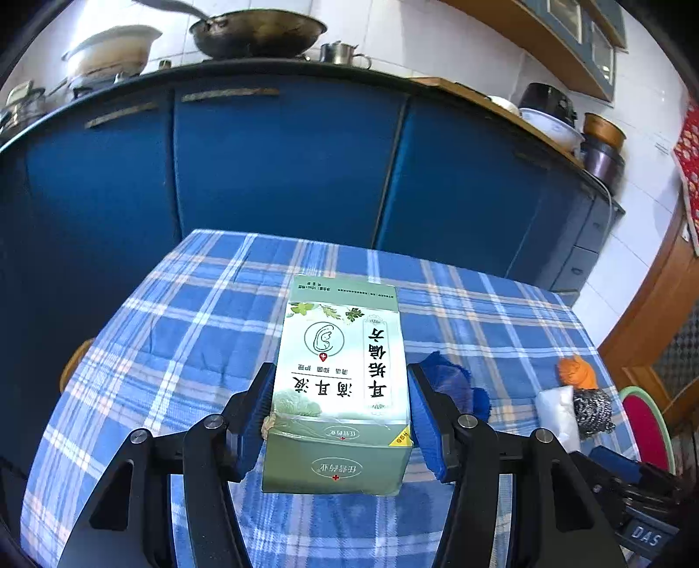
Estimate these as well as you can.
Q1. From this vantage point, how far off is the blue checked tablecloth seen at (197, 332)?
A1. about 20 cm

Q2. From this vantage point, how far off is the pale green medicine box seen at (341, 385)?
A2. about 10 cm

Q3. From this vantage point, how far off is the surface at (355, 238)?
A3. about 53 cm

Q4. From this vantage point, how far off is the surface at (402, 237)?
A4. about 55 cm

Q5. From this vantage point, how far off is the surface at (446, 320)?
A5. about 25 cm

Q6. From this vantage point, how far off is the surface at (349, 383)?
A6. about 10 cm

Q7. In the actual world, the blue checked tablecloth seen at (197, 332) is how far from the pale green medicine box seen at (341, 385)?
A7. about 15 cm

